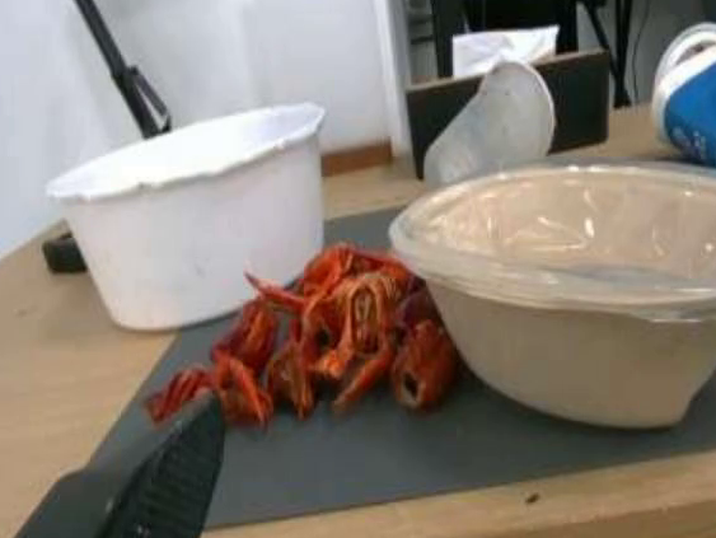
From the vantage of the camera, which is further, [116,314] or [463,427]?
[116,314]

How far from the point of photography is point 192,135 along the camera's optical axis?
2.067ft

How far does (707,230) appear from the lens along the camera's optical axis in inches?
11.14

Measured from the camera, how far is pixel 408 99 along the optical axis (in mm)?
680

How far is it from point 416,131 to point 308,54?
0.663 ft

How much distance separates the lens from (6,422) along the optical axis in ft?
1.42

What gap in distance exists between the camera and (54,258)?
67.0 centimetres

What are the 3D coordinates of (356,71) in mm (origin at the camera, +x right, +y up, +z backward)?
(2, 187, -814)

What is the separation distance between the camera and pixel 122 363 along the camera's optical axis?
0.47m

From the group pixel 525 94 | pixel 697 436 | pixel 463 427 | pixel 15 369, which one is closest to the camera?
pixel 697 436

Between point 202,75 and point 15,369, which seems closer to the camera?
point 15,369

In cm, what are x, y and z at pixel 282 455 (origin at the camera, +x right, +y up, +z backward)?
(-3.7, -7.1, -31.1)

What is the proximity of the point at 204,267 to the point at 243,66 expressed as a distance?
0.42 m

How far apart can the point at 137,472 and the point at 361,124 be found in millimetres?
756

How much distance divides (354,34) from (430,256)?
1.863 feet

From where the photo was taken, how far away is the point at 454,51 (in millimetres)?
716

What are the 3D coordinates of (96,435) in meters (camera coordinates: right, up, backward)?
(-0.159, -0.078, -0.391)

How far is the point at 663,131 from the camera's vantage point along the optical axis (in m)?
0.55

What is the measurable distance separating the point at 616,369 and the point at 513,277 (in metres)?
0.05

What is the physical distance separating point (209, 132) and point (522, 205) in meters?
0.37

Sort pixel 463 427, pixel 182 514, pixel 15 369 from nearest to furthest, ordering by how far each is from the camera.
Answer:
pixel 182 514
pixel 463 427
pixel 15 369

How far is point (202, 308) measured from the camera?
0.48 metres

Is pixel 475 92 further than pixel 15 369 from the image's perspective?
Yes
